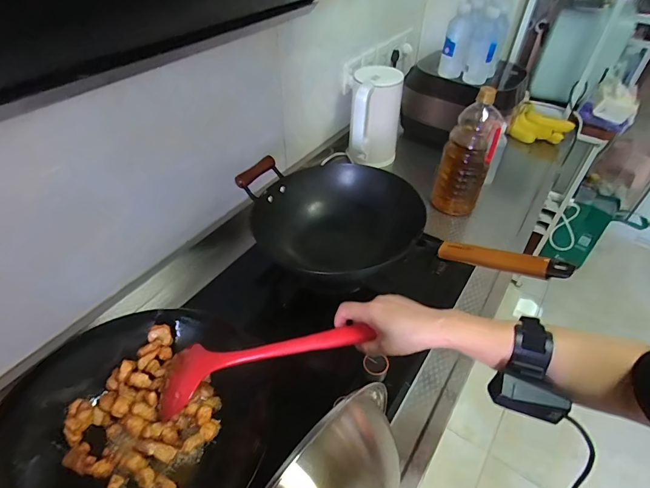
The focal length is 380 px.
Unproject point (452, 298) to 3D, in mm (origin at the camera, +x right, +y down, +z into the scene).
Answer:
(227, 98, 675)

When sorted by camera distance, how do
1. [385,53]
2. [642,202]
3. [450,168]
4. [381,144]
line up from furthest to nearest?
[642,202] > [385,53] > [381,144] > [450,168]

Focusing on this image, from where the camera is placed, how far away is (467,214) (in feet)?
3.04

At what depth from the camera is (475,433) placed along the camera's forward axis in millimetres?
1266

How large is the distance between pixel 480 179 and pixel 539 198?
69.1 centimetres

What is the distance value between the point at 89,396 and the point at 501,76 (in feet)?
3.77

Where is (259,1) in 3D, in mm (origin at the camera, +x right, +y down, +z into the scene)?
(-187, -690, 1080)

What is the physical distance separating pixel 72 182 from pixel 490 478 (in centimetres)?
134.8

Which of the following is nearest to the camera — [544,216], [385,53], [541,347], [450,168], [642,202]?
[541,347]

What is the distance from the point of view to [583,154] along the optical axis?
4.079 feet

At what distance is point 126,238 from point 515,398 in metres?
0.71

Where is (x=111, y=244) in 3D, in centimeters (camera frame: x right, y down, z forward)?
(-41.5, 0.2, 73.8)

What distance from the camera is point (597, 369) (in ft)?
1.24

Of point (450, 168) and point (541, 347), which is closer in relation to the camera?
point (541, 347)

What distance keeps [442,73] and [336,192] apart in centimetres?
48.8

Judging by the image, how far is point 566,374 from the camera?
0.39 meters

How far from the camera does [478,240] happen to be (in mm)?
1446

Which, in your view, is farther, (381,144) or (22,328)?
(381,144)

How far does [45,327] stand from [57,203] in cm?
21.5

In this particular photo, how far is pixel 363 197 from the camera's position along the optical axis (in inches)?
29.80

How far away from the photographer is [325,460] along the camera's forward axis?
1.128 ft

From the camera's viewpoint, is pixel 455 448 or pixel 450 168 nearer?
pixel 450 168

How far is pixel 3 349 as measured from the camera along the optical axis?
1.951 ft
